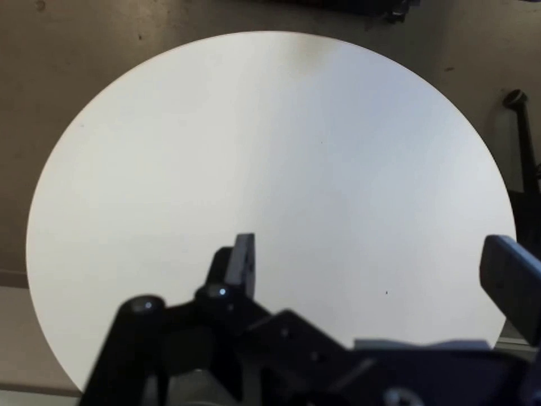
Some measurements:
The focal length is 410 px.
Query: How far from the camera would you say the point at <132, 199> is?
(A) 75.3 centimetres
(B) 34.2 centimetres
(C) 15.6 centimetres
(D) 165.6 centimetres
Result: (A) 75.3 centimetres
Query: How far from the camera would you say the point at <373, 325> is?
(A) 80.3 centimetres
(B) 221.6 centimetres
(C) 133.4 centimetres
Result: (A) 80.3 centimetres
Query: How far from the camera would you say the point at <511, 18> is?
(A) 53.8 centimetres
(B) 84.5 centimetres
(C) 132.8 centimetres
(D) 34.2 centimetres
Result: (C) 132.8 centimetres
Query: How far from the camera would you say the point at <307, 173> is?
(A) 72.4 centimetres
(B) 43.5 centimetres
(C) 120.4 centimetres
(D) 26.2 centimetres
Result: (A) 72.4 centimetres
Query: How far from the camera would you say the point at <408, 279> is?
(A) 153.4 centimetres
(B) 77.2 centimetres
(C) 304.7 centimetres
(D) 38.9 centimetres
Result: (B) 77.2 centimetres
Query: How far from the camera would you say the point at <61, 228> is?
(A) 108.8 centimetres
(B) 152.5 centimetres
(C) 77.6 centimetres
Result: (C) 77.6 centimetres
